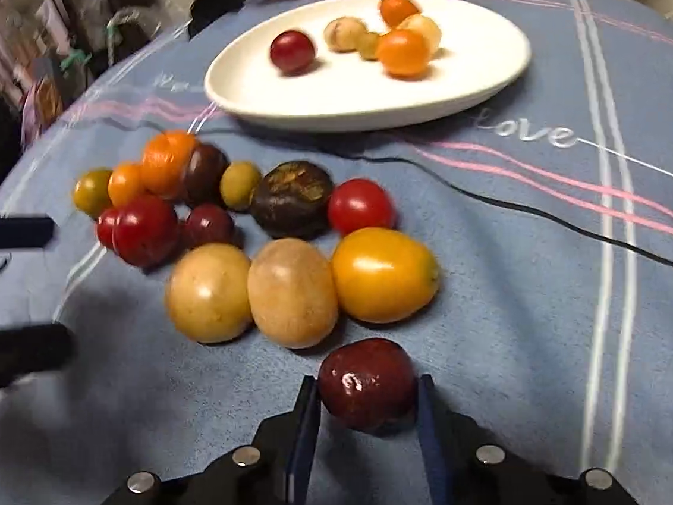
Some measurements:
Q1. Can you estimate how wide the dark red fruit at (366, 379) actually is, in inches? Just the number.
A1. 1.2

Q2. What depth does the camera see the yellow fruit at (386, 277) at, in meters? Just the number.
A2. 0.128

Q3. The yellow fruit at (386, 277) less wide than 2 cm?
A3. Nope.

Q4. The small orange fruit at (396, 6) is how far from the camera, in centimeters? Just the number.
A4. 25.0

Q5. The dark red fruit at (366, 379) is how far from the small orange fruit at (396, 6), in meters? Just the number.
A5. 0.317

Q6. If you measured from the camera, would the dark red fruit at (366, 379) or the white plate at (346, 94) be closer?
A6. dark red fruit

